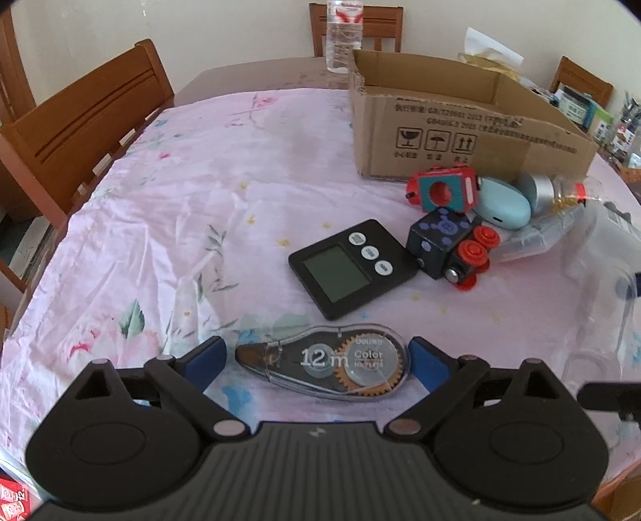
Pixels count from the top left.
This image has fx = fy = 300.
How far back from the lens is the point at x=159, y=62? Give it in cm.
42.8
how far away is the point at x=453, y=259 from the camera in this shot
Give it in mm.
162
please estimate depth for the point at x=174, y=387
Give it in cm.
7.5
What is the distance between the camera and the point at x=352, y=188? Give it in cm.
23.3
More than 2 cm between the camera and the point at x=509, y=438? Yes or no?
yes
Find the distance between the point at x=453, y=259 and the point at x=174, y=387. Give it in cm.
15.5
